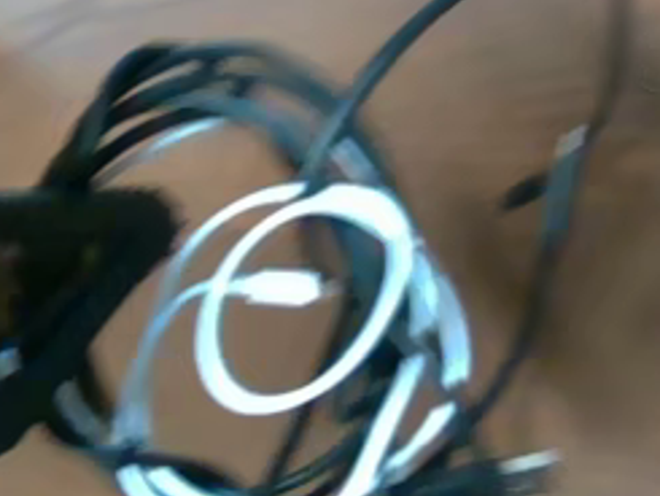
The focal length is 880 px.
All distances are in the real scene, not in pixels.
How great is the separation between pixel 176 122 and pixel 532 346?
20.9 cm

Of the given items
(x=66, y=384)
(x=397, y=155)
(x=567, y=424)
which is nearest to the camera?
(x=66, y=384)

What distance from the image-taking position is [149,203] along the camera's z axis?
0.790 feet

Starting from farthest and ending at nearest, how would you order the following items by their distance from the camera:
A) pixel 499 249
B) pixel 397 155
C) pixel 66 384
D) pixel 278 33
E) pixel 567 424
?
1. pixel 278 33
2. pixel 397 155
3. pixel 499 249
4. pixel 567 424
5. pixel 66 384

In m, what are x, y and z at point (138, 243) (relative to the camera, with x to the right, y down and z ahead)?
(-0.052, -0.001, 0.238)

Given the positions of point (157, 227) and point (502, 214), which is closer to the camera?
point (157, 227)

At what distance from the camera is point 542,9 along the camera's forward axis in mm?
460

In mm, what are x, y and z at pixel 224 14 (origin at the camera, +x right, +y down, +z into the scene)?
(-76, -166, 640)

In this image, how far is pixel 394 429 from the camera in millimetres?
230

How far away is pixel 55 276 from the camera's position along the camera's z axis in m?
0.226

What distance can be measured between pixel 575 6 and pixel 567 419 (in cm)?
21.1

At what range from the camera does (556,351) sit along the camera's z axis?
374 mm

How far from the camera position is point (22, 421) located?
0.695 feet

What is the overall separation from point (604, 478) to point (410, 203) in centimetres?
17.8

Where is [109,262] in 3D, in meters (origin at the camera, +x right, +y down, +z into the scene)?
(-0.060, 0.004, 0.234)

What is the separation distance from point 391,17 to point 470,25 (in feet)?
0.194

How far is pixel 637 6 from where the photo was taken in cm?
42.6

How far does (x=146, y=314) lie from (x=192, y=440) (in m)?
0.080

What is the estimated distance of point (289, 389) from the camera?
456 mm

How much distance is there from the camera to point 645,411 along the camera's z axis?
34.1 cm

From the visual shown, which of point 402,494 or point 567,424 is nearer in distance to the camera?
point 402,494

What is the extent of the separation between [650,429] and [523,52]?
0.208 m

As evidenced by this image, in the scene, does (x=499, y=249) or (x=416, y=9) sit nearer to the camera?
(x=499, y=249)
